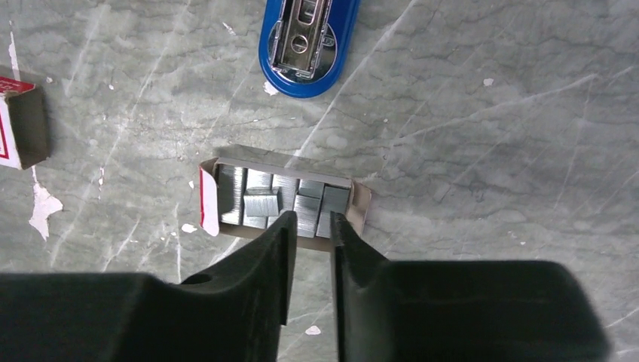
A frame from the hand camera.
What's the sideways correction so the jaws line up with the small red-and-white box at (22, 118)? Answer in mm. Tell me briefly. Just about 133 millimeters to the left.
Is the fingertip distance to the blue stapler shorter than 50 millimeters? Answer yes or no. No.
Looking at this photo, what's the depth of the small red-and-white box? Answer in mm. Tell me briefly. Roughly 148 millimeters from the viewpoint.
